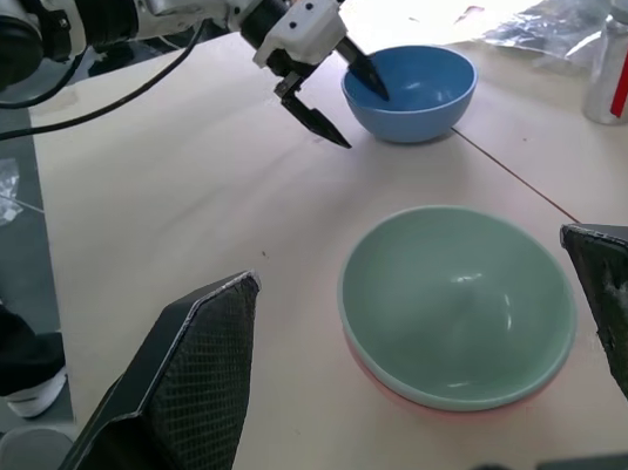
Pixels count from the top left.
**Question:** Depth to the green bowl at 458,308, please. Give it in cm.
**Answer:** 29.4 cm.

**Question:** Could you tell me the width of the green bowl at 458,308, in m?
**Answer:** 0.126 m.

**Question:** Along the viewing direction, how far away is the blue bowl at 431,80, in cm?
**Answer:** 50.4 cm.

